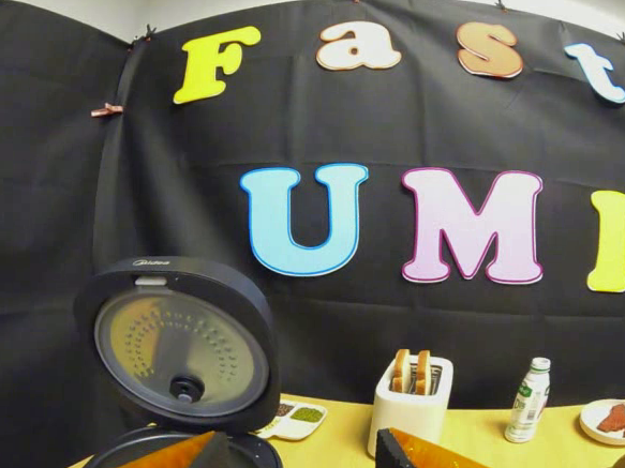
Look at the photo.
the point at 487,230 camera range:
0.747 m
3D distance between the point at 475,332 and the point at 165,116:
1.141 m
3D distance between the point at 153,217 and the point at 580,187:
1.193 m
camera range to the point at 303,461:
0.479 m
